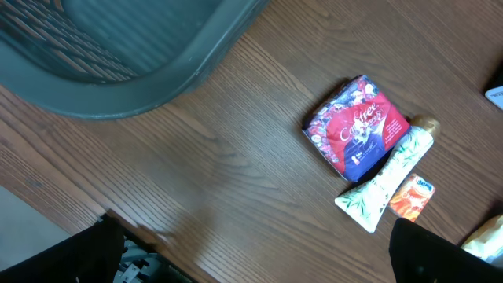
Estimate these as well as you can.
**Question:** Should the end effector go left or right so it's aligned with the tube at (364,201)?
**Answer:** right

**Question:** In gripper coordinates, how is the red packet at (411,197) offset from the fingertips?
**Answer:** 26.7 centimeters right / 20.0 centimeters down / 27.2 centimeters forward

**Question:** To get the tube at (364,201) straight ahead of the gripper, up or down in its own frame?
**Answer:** down

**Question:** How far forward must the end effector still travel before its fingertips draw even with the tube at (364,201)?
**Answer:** 25.1 centimeters

